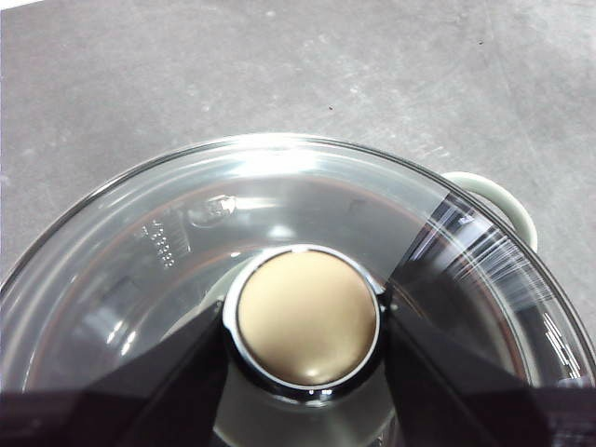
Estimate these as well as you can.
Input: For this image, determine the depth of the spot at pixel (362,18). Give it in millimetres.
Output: 505
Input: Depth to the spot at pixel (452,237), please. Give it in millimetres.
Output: 197
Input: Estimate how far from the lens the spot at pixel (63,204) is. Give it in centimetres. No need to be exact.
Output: 34
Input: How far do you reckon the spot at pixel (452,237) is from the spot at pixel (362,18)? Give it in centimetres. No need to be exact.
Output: 40
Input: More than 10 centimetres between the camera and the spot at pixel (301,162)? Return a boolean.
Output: true
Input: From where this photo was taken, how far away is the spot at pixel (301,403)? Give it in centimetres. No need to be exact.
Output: 11
